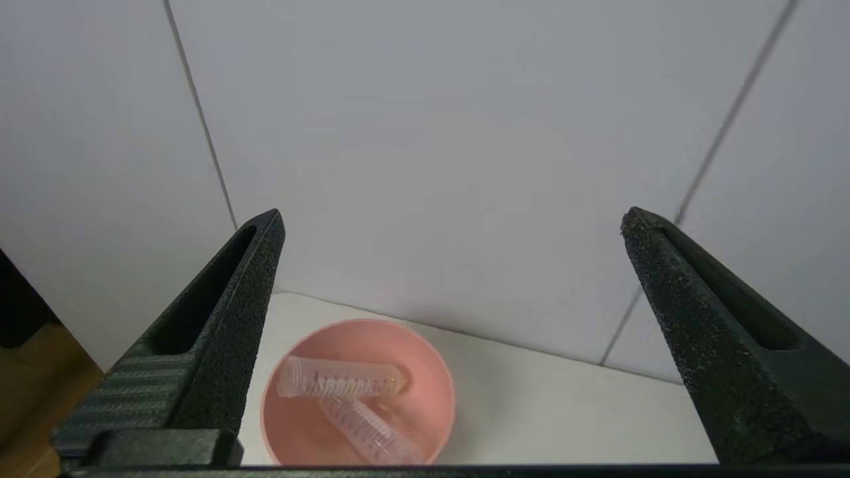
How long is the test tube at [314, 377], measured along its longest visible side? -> Around 0.116 meters.
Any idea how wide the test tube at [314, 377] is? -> Around 0.030 meters.
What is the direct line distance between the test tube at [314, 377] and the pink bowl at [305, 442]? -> Around 0.053 meters.
